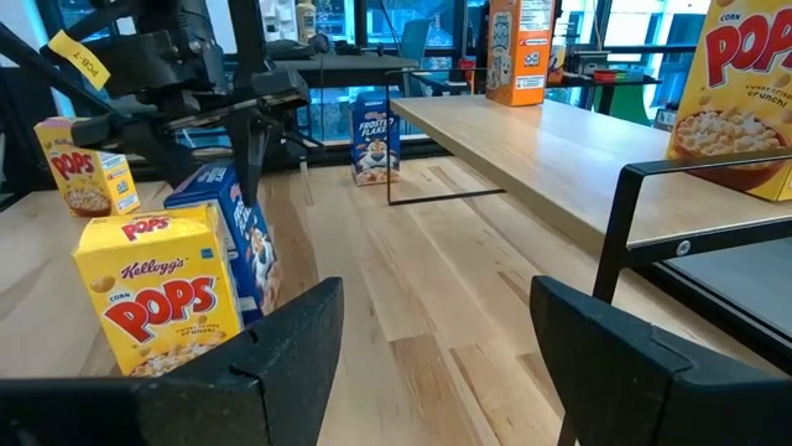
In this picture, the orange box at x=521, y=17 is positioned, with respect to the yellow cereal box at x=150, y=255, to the right.
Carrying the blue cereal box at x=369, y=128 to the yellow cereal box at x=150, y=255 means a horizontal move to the left in the frame.
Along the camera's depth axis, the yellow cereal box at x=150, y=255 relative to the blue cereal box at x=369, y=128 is closer.
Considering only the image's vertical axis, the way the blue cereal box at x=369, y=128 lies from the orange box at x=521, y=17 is down.
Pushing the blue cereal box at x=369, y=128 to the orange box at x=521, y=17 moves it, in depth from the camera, closer
